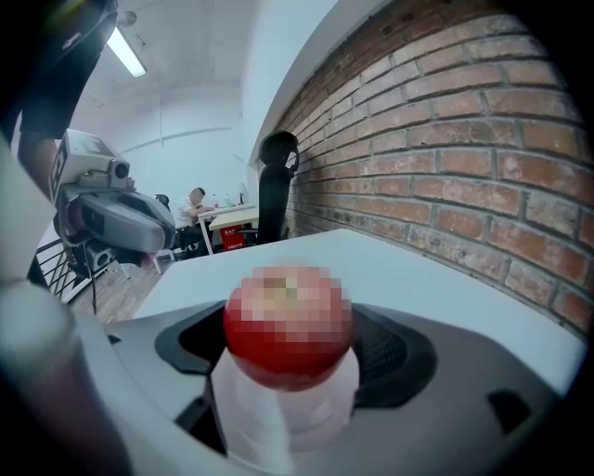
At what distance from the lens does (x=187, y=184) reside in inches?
74.14

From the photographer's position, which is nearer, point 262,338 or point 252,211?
point 262,338

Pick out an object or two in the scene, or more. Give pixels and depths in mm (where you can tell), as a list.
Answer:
- plate (277, 423)
- apple (287, 321): 59 mm

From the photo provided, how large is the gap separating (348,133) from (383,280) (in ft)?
1.58

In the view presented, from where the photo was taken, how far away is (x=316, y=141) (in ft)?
1.95

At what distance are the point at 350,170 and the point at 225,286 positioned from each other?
51.5 centimetres

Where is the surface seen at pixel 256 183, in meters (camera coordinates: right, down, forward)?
(-0.664, -0.895, 2.269)

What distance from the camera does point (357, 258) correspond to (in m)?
0.31

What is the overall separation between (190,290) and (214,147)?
8.406 feet

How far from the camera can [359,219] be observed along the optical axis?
0.47m

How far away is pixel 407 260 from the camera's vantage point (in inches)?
10.78

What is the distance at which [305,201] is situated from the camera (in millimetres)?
831

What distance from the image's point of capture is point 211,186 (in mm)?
2052

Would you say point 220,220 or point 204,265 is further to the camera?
point 220,220

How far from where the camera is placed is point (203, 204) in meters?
2.06

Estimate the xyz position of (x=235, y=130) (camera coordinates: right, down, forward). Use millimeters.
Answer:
(-1023, -1792, 1948)

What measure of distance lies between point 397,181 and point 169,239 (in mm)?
458

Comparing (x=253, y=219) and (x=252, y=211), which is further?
(x=252, y=211)
